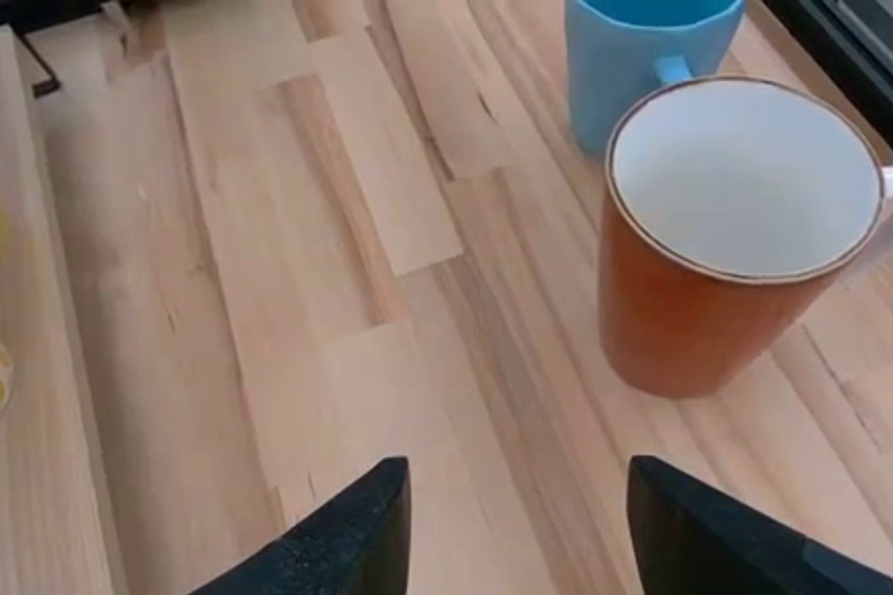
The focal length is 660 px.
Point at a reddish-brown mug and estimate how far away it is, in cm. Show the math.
Pixel: (750, 191)
Edges: (636, 103), (801, 311)
Apparent size = √((801 - 636)² + (311 - 103)²) = 265 px
Real size ≈ 9.8 cm
Depth = focal length · real size / apparent size = 660 · 9.8 / 265 = 24.4 cm
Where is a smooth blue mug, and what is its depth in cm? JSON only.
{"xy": [646, 43], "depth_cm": 30.1}
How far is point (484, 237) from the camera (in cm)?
37.1
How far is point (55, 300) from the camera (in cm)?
32.1
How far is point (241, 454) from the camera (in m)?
0.325
